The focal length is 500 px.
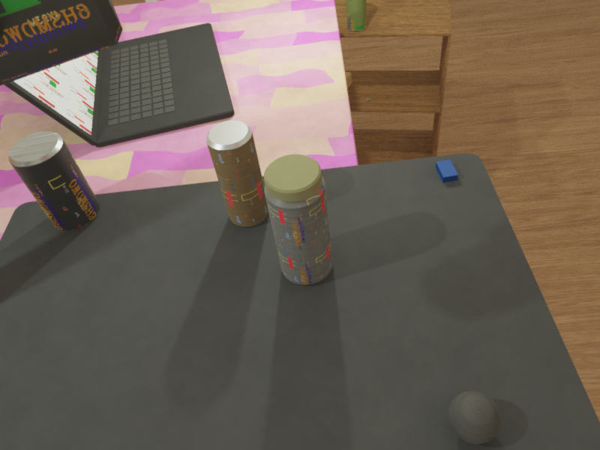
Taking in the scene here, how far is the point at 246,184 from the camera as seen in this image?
59.1cm

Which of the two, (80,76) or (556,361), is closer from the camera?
(556,361)

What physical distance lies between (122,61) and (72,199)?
16.85 inches

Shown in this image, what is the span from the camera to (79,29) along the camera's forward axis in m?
0.250

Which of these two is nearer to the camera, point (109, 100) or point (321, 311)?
point (321, 311)

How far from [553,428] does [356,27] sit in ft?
3.741

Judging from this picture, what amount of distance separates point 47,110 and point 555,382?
0.738 meters

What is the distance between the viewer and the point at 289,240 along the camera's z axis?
514 millimetres

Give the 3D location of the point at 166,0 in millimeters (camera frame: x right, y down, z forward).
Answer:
(-311, -524, 1167)

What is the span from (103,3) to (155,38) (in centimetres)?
83.5

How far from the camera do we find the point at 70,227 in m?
0.669

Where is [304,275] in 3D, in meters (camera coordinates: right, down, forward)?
(0.005, 0.056, 0.556)

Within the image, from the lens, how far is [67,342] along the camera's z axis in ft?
1.830

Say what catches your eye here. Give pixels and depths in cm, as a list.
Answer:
- jar (299,217): 48.7 cm
- can (55,180): 61.4 cm
- laptop (135,87): 89.2 cm

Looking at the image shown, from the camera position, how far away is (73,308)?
0.589 metres

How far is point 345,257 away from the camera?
0.596 metres

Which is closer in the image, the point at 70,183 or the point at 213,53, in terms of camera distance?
the point at 70,183

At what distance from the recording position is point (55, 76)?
801 millimetres
